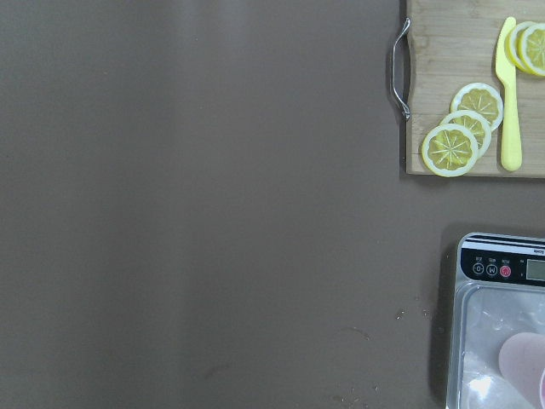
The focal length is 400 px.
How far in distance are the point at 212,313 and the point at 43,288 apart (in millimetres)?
189

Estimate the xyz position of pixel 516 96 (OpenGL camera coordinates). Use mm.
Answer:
(270, 122, -438)

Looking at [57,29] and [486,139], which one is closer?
[486,139]

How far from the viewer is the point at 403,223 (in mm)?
446

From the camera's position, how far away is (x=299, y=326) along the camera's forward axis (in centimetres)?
43.9

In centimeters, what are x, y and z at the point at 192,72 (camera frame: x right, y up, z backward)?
(-9.2, 15.5, -45.4)

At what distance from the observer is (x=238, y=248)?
44.4 cm

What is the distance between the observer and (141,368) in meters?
0.435

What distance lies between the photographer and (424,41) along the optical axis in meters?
0.441

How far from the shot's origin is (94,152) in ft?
1.471

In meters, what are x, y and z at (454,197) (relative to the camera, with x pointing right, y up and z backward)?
(0.205, 0.011, -0.448)

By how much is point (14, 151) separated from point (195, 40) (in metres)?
0.241

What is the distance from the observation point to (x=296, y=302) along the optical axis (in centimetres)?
44.1

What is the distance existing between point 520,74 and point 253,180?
12.59 inches

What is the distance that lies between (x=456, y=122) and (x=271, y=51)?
0.220 metres

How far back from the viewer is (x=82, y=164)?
447mm

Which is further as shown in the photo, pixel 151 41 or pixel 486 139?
pixel 151 41

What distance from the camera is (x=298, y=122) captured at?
0.452m

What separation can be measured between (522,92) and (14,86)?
0.573 meters

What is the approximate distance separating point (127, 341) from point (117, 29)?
1.162ft

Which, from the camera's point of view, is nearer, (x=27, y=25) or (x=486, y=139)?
(x=486, y=139)
